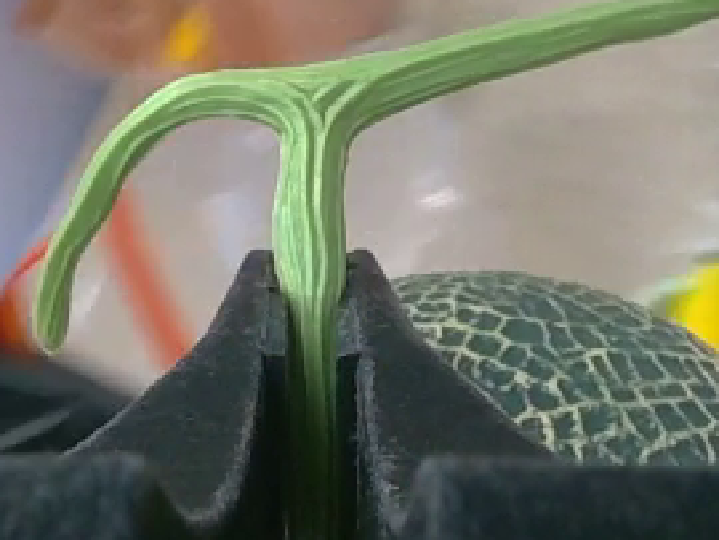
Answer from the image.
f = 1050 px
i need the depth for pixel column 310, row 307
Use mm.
119 millimeters
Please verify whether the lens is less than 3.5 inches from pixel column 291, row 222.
no
